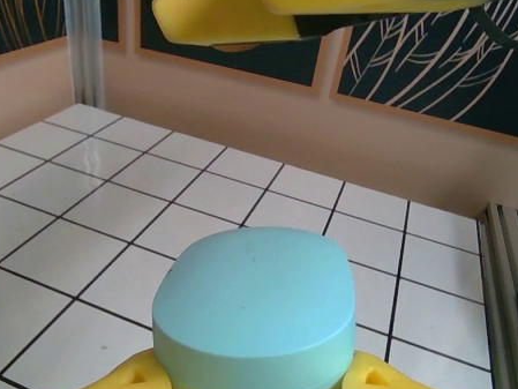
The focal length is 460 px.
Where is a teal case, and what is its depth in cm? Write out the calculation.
Pixel: (255, 337)
Edge pixels: (154, 339), (354, 339)
Size in the image = 354 - 154 = 200 px
Physical size ≈ 3.5 cm
Distance = focal length × physical size / size in the image = 460 × 3.5 / 200 = 8.1 cm
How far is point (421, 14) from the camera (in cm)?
62.4
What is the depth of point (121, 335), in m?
0.419
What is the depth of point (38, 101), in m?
0.762
